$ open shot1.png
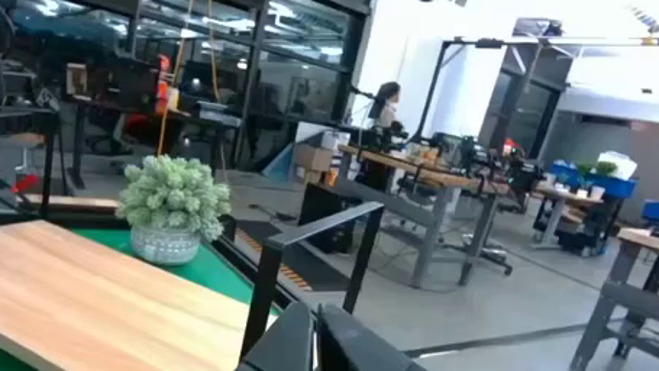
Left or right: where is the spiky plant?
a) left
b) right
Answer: a
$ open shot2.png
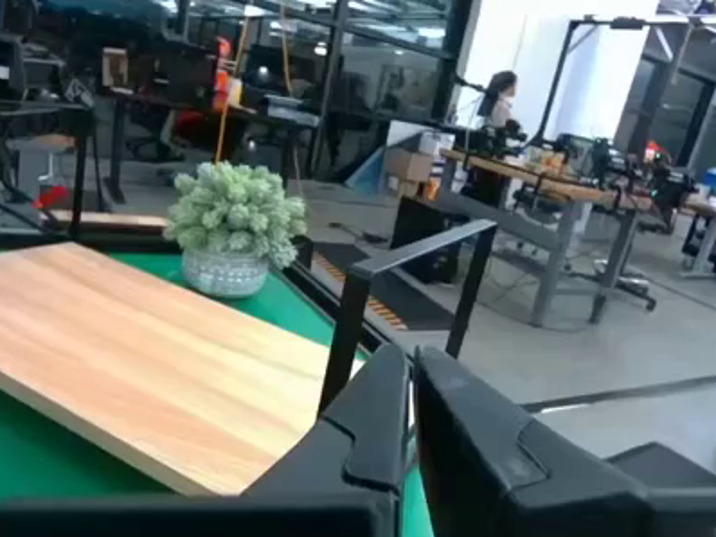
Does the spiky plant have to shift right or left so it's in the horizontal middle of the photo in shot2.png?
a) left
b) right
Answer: b
